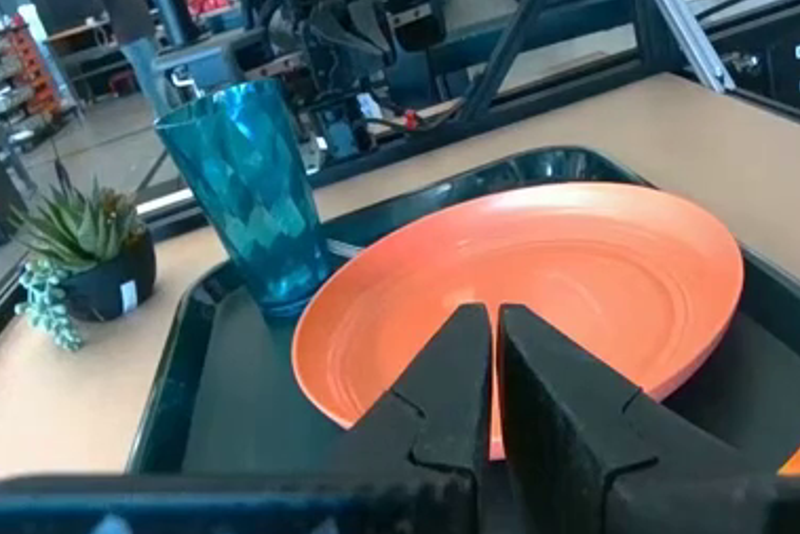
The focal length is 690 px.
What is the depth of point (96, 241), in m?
0.597
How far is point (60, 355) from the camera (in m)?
0.601
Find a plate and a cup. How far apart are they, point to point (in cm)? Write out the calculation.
Plate: pixel (604, 252), depth ≈ 45.2 cm
Cup: pixel (229, 140), depth ≈ 48.3 cm
Difference in the image plane ≈ 26.8 cm
Depth difference = 48.3 - 45.2 = 3.1 cm
Total distance = sqrt(difference in the image plane^2 + depth difference^2) = sqrt(26.8^2 + 3.1^2) = 27.0 cm
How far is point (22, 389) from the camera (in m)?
0.563
